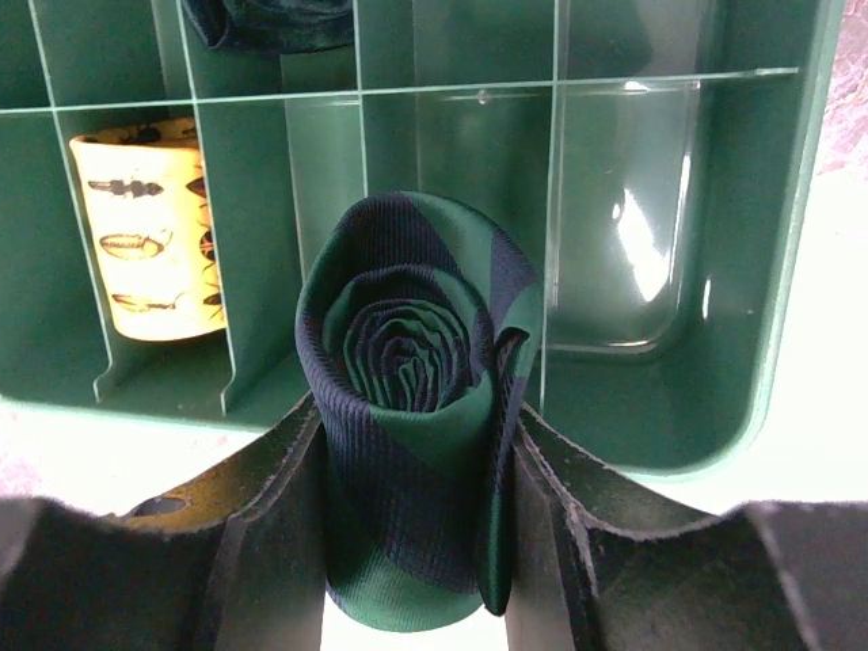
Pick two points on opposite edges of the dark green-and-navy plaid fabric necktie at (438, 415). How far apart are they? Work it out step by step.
Real size: about 3.7 cm
Edges: (316, 401), (514, 425)
Size in the image = sqrt((514 - 316)^2 + (425 - 401)^2) = 199 px
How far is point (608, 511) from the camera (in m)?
0.070
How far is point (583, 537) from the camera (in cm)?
6.0
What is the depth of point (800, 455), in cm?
25.3
